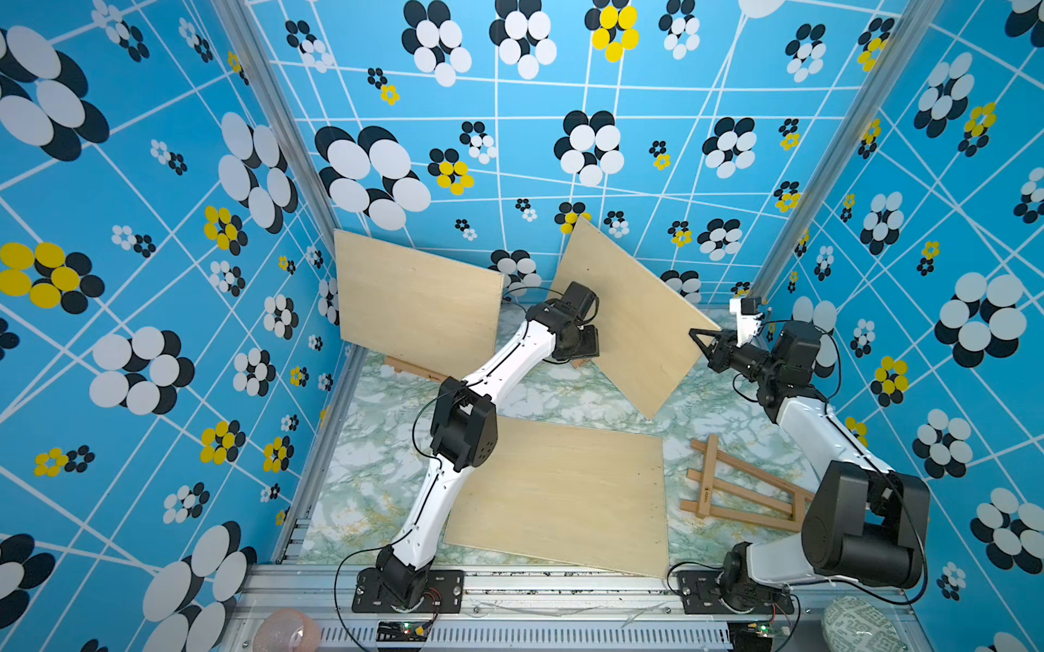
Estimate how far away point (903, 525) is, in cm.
42.9
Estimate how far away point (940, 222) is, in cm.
68.5
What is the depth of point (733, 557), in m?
0.68
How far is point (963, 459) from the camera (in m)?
0.65
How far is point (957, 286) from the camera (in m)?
0.66
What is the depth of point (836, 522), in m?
0.44
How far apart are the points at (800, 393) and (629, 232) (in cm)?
61.1
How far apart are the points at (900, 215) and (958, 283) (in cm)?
18.1
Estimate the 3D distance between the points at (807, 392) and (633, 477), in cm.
40.0
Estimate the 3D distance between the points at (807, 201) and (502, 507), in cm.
100.5
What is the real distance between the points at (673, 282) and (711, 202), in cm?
26.7
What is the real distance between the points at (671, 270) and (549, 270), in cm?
36.0
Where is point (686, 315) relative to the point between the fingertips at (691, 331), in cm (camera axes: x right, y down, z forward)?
-1.5, -3.3, -1.3
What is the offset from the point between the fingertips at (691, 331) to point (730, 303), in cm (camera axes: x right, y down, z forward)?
3.9, -4.9, -8.7
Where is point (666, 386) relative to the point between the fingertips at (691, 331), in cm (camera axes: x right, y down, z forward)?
-3.2, 12.1, 5.8
